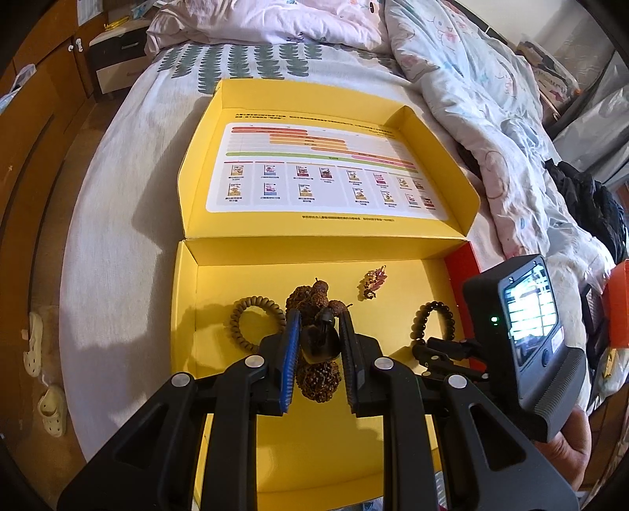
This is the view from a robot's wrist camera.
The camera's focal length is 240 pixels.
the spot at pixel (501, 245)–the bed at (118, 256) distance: 59 centimetres
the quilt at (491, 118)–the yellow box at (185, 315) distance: 93 centimetres
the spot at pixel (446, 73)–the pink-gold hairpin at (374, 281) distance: 62 centimetres
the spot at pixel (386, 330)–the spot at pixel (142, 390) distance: 26 centimetres
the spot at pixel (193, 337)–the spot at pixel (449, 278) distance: 32 centimetres
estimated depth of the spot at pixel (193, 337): 20 centimetres
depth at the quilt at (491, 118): 55 centimetres
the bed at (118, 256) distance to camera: 20 centimetres
